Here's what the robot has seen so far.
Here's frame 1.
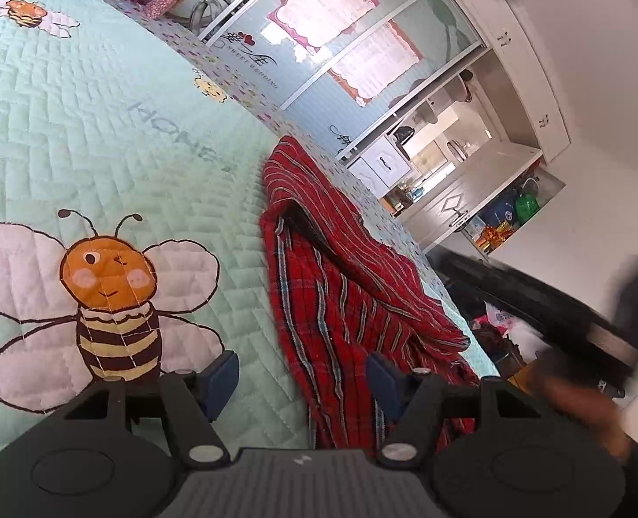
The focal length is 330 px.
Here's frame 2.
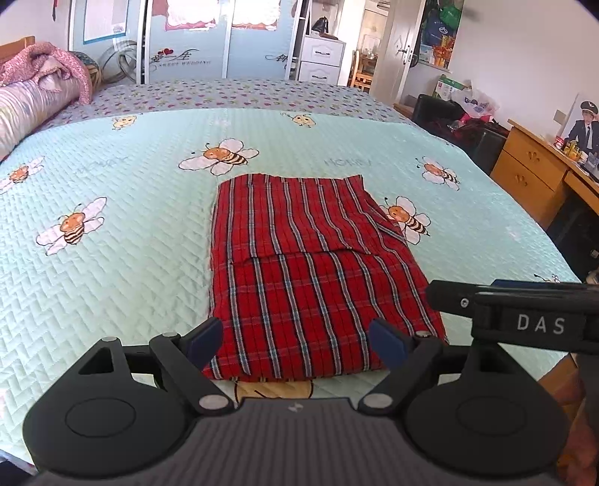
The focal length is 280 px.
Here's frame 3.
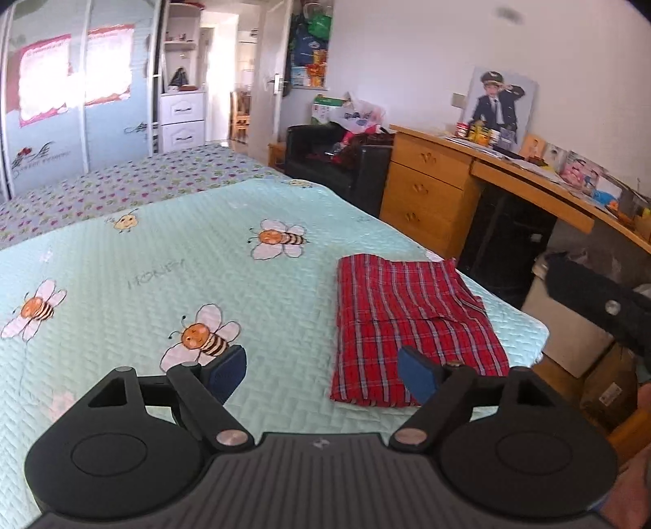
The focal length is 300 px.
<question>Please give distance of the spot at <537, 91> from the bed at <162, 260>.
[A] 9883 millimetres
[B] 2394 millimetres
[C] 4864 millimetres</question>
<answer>[B]</answer>
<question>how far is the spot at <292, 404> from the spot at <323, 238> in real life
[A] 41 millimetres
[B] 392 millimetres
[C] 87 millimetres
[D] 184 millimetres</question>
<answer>[B]</answer>
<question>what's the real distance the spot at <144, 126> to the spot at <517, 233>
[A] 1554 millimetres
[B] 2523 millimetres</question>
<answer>[B]</answer>
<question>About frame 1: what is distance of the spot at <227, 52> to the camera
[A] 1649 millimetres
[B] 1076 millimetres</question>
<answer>[A]</answer>
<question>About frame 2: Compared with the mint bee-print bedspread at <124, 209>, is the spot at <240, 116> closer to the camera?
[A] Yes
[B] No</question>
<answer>[B]</answer>
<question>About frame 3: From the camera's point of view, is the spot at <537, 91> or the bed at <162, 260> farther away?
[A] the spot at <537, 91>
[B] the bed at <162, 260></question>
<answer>[A]</answer>
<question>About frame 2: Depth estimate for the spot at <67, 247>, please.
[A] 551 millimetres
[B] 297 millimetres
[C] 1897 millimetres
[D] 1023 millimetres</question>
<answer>[B]</answer>
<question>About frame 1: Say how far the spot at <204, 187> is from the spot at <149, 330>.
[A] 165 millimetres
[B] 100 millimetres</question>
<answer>[A]</answer>
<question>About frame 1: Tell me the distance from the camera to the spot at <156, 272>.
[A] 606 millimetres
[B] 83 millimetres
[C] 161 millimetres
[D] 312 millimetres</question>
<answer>[C]</answer>
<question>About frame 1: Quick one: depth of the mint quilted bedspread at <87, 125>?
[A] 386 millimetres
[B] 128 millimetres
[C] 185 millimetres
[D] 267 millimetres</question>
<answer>[C]</answer>
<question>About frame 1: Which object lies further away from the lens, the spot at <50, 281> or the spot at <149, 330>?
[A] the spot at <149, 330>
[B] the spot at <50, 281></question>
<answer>[A]</answer>
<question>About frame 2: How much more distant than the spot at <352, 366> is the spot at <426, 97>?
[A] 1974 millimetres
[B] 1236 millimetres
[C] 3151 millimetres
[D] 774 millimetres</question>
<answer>[B]</answer>
